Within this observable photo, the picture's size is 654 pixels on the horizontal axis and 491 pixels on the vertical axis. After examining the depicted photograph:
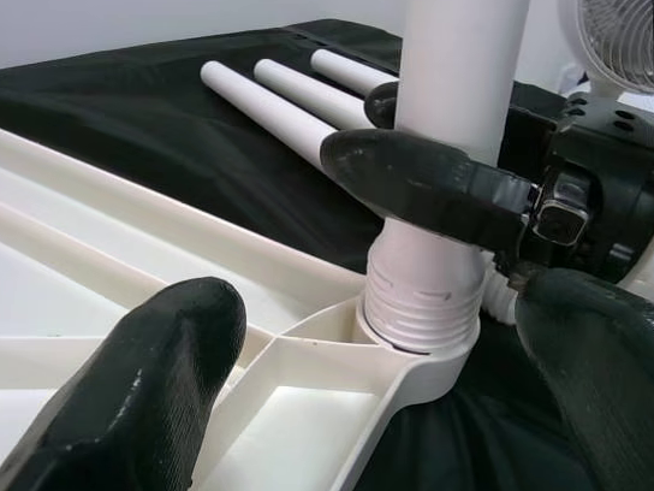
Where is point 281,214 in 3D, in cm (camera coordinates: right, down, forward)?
(-2.9, -2.0, 32.1)

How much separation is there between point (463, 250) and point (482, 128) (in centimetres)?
4.2

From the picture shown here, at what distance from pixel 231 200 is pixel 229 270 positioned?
88 mm

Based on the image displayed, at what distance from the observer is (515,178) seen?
13.7 cm

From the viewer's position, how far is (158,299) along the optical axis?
3.35 inches

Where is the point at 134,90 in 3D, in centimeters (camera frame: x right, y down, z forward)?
(-18.0, -14.4, 46.6)

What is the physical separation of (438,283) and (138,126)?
318 millimetres

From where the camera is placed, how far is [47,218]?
27.8cm

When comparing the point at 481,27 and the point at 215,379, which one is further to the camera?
the point at 481,27

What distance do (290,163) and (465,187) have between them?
0.258 metres

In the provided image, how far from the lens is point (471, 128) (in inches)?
5.78

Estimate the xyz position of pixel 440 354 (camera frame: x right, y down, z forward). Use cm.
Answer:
(4.4, 4.2, 18.7)

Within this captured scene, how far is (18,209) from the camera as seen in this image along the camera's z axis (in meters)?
0.281

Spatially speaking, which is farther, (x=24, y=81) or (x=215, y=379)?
(x=24, y=81)

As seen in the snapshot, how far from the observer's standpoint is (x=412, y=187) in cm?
14.9

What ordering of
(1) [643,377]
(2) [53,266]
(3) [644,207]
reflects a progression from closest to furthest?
(1) [643,377], (3) [644,207], (2) [53,266]

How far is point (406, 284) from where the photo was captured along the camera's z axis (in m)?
0.180

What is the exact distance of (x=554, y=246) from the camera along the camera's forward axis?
14.1cm

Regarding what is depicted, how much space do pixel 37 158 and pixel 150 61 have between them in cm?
26.7

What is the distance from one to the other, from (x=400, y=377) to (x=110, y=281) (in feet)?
0.490

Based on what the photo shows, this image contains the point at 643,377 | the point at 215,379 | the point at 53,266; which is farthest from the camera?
the point at 53,266

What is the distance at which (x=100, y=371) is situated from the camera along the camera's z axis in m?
0.063
